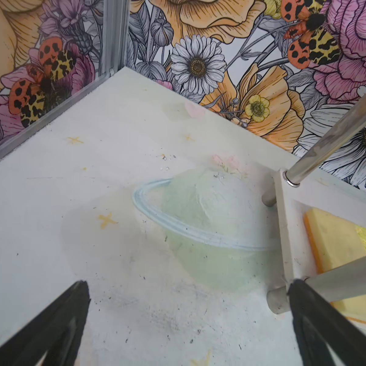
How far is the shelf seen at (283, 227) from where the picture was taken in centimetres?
27.3 centimetres
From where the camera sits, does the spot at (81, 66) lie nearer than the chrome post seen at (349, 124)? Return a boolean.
false
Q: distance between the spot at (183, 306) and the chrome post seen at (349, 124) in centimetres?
28.3 centimetres
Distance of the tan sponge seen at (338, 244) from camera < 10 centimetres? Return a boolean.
false
